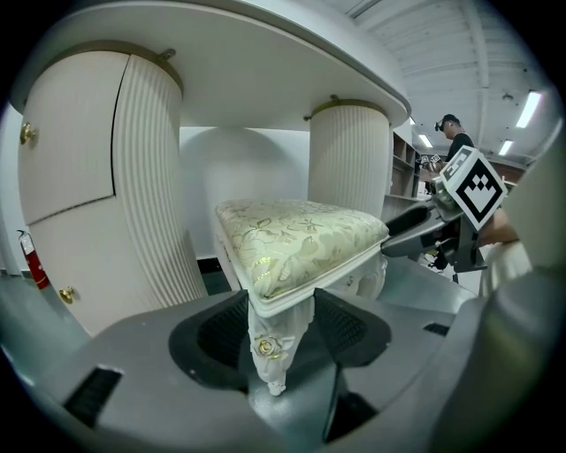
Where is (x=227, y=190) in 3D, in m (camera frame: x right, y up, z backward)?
(-0.222, 0.145, -0.514)

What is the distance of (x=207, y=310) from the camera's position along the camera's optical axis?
60mm

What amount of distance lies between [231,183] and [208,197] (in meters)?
0.109

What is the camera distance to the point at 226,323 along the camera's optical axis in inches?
2.57

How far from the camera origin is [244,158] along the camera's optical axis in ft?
1.648

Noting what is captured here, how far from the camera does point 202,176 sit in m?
0.450

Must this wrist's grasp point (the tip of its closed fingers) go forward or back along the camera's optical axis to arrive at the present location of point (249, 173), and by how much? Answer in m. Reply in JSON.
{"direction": "forward", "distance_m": 0.424}

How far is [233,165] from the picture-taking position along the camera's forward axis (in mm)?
492

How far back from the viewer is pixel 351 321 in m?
0.057

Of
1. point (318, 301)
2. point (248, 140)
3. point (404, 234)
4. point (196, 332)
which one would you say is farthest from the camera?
point (248, 140)

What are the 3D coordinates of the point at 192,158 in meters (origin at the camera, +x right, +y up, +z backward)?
(-0.332, 0.249, -0.409)

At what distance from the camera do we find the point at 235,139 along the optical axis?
458mm

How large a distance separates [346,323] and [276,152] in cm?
62.5

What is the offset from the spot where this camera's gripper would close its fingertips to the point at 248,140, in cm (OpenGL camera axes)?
(-14.3, 40.4, -37.2)

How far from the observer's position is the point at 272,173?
0.578 metres

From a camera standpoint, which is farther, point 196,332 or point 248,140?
point 248,140

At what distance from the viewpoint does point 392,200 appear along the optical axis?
0.977 m

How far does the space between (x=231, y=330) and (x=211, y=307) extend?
0.069ft

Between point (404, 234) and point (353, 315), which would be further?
point (404, 234)

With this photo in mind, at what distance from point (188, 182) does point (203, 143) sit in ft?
0.515

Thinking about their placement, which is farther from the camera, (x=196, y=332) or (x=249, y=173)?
(x=249, y=173)

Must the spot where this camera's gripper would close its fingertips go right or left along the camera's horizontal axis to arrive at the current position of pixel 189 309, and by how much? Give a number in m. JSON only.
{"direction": "left", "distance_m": 0.059}

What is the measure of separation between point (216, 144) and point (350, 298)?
586 millimetres

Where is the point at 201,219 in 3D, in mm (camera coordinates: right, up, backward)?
(-333, 26, -501)

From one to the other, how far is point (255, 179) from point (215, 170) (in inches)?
6.59

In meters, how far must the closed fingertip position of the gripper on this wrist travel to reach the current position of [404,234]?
0.173

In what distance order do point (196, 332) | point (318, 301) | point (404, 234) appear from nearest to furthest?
point (196, 332)
point (318, 301)
point (404, 234)
